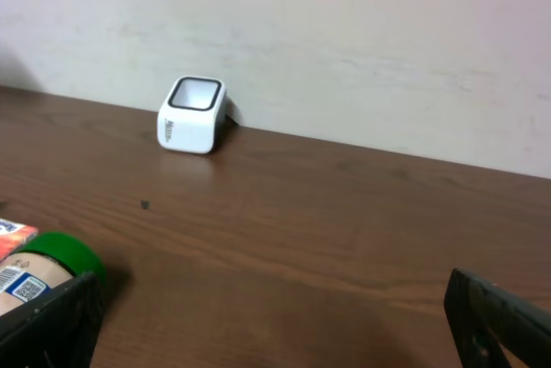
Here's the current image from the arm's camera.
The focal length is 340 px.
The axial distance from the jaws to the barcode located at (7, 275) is 96 millimetres.
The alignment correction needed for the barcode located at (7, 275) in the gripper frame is 168 millimetres to the left and 74 millimetres down.
